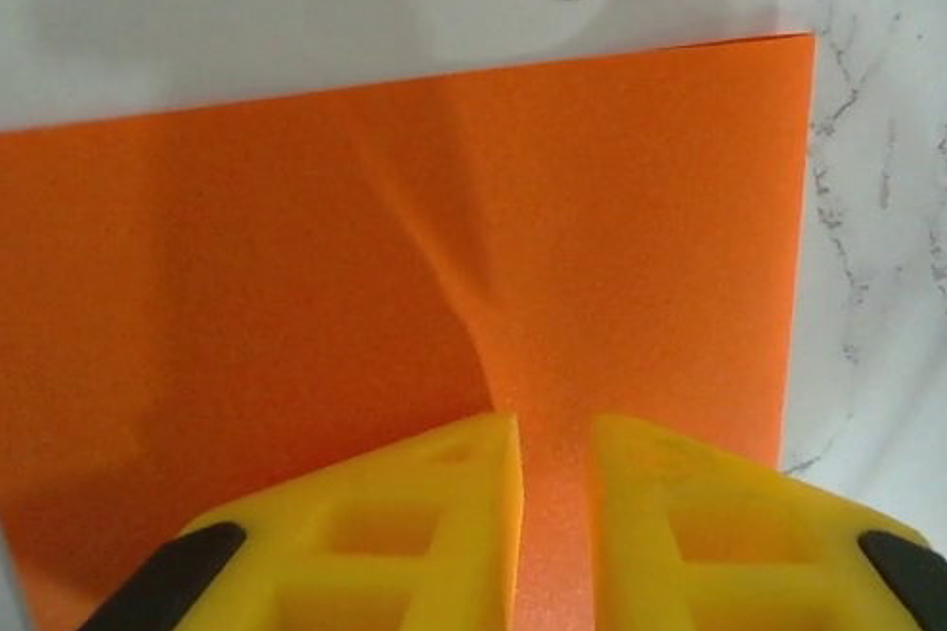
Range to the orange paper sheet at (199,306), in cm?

6.6

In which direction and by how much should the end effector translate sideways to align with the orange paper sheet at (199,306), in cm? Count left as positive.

3.1

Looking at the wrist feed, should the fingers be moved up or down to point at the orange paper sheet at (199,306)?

up

